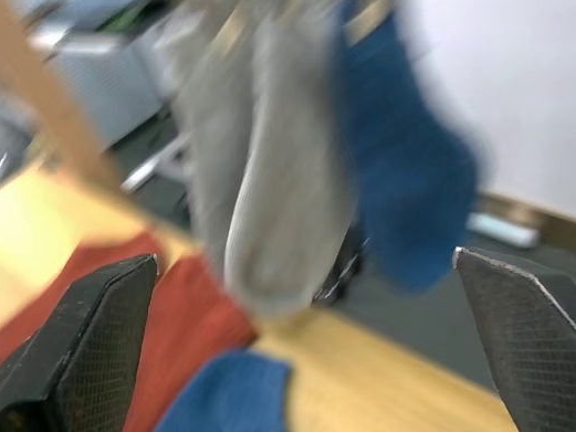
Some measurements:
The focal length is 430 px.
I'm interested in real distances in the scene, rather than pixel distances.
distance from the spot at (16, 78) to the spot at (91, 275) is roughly forty-three centimetres
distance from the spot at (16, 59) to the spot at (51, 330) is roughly forty-four centimetres
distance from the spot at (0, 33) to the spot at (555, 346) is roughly forty-nine centimetres
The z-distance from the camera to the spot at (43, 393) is six centimetres.
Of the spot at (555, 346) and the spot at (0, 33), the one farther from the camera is the spot at (0, 33).
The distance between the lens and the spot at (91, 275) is eight centimetres.
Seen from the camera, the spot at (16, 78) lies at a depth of forty-two centimetres.
